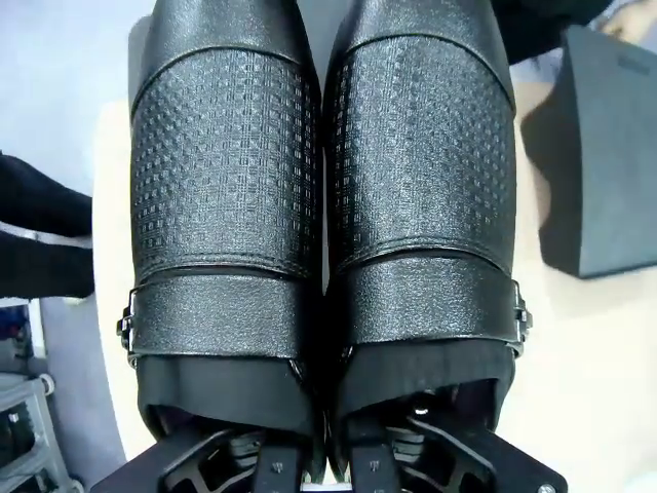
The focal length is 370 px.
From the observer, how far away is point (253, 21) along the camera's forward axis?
0.103 meters

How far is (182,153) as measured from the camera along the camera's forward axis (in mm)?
99

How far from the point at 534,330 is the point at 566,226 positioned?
0.395 ft

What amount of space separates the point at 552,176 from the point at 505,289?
312 millimetres

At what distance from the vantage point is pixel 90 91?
1.140 meters

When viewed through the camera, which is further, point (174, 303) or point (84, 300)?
point (84, 300)

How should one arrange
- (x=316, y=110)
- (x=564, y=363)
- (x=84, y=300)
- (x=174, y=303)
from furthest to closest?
(x=84, y=300)
(x=564, y=363)
(x=316, y=110)
(x=174, y=303)

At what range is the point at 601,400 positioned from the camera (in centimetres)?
36.4

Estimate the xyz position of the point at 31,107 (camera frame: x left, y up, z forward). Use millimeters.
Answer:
(1254, 612, 1124)

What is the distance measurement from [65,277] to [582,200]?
1167mm

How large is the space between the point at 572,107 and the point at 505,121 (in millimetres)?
257

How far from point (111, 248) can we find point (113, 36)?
1342mm

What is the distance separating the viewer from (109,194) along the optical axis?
0.353 metres

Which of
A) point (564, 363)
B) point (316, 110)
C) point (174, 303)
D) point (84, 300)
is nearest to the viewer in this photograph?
point (174, 303)

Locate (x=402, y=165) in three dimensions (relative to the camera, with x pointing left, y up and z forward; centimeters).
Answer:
(-2.1, 2.4, 10.2)

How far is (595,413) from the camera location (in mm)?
363

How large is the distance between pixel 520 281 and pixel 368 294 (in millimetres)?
331

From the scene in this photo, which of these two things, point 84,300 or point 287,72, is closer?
point 287,72

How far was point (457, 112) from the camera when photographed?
0.103 m

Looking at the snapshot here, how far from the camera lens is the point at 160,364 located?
0.090 meters

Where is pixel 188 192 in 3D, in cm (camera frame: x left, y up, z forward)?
(3.9, 1.6, 9.7)

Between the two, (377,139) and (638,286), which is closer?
(377,139)

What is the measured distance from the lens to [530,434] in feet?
1.171
